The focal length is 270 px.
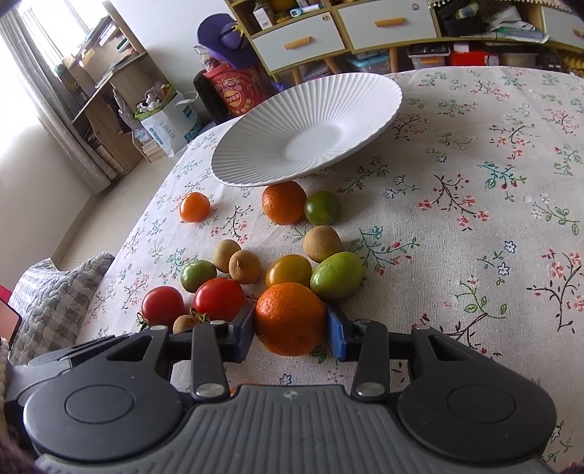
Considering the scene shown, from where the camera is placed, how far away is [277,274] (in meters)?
0.174

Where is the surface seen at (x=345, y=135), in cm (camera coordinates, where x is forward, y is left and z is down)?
(25.6, -5.6, -11.5)

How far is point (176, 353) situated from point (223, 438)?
2.12 inches

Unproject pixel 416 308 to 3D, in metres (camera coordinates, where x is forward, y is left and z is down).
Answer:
(0.144, -0.074, 0.035)

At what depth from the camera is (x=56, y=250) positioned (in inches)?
62.83

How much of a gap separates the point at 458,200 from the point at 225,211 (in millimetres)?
225

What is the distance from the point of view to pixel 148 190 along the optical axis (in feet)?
4.632

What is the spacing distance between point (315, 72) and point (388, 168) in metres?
1.114

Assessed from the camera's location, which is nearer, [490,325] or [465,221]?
[490,325]

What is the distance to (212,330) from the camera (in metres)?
0.089

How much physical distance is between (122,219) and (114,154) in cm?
81.3

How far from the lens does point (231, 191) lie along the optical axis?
30.4 centimetres

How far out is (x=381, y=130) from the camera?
18.1 centimetres

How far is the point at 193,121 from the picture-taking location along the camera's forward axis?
1470 millimetres

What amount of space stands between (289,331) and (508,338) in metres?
0.122

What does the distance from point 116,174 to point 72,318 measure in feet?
6.765

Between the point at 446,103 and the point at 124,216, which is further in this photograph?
the point at 124,216

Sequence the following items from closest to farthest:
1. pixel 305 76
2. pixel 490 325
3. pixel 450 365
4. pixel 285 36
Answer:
pixel 450 365
pixel 490 325
pixel 285 36
pixel 305 76

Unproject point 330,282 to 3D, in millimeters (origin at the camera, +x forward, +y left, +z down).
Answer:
(156, -24, 20)

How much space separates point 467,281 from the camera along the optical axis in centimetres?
13.7

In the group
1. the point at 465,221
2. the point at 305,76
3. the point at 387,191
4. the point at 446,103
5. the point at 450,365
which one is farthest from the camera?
the point at 305,76

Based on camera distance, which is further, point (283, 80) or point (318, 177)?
point (283, 80)

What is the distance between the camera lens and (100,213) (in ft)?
5.538
